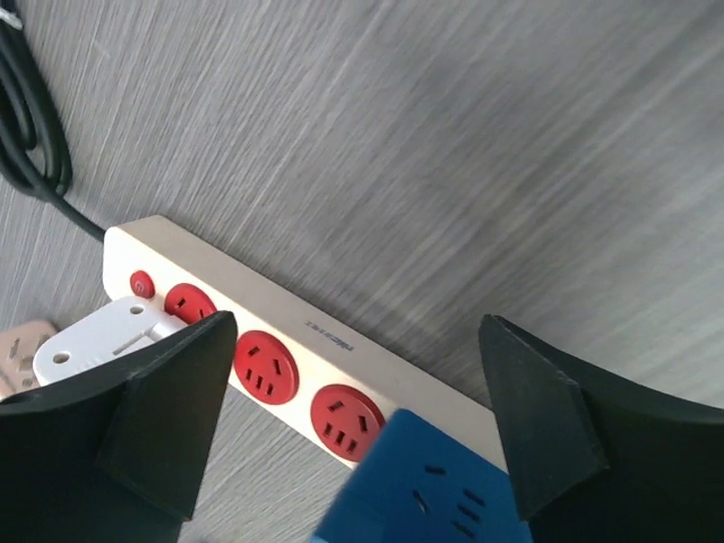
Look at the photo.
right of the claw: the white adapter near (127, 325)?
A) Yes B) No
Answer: B
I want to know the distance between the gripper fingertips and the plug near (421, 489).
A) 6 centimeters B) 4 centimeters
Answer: A
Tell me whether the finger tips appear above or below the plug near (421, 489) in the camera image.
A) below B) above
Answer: B
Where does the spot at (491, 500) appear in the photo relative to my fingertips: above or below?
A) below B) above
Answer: A
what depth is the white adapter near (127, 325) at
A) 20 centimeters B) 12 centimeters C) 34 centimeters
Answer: A
